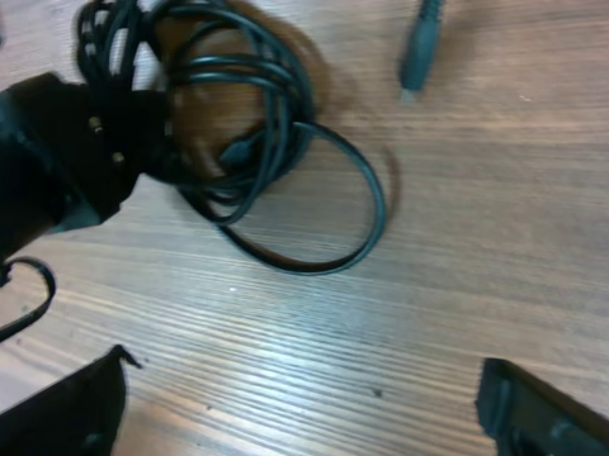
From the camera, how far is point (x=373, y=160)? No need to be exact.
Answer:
About 23 centimeters
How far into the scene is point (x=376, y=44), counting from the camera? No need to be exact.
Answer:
About 21 centimeters
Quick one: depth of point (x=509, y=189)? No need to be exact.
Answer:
About 20 centimeters
